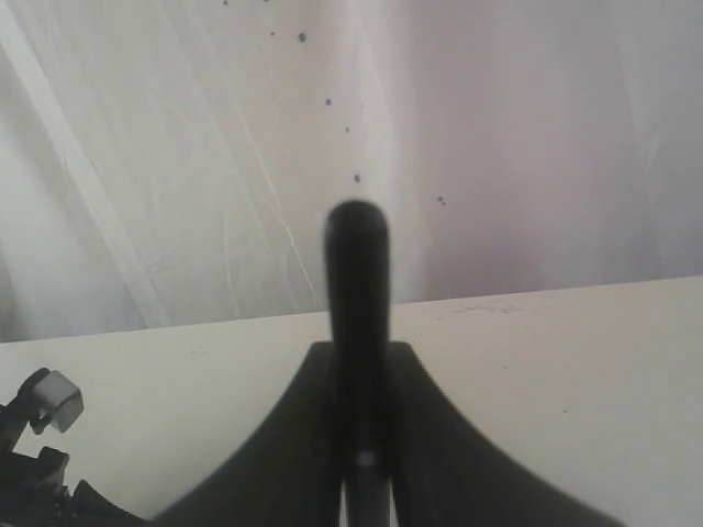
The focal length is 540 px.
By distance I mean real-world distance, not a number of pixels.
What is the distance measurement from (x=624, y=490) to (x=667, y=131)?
36.1 cm

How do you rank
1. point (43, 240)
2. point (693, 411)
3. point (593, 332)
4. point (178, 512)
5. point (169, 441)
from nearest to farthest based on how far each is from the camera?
point (178, 512) → point (693, 411) → point (593, 332) → point (169, 441) → point (43, 240)

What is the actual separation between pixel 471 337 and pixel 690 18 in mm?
354

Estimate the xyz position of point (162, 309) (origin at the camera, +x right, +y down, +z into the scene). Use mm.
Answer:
(-342, 126, 987)

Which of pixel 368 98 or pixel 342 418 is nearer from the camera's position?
pixel 342 418

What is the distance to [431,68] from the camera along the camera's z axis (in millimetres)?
606

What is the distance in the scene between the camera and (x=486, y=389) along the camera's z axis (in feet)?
1.500

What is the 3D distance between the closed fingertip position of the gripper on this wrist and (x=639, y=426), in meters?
0.327

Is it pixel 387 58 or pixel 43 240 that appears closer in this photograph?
pixel 387 58

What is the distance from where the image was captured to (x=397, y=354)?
110mm

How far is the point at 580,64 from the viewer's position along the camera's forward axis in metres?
0.542

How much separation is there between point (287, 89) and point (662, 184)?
0.445 metres

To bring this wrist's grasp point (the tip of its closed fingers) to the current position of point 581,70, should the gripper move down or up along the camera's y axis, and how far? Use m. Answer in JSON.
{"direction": "up", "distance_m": 0.202}

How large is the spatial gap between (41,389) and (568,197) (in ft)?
1.727

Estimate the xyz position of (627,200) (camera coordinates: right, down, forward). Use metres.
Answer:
(0.291, -0.041, 0.573)

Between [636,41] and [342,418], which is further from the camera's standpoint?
[636,41]

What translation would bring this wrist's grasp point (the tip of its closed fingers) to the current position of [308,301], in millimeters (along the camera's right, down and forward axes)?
(-66, 61, 707)

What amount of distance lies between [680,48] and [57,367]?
911 mm

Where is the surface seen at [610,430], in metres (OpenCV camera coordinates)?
(0.177, 0.130, 0.372)

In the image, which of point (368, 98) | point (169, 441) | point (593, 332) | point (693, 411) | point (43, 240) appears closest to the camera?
point (693, 411)

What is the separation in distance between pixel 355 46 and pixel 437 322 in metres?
0.332

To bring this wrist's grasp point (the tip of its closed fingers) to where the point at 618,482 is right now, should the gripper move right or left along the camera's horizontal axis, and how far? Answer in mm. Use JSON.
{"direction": "right", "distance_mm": 161}

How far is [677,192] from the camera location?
551mm

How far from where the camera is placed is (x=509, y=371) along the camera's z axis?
47.1cm

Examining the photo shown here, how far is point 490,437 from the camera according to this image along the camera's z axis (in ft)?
1.318

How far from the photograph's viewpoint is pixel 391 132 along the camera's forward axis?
0.658 m

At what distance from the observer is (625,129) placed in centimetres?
54.8
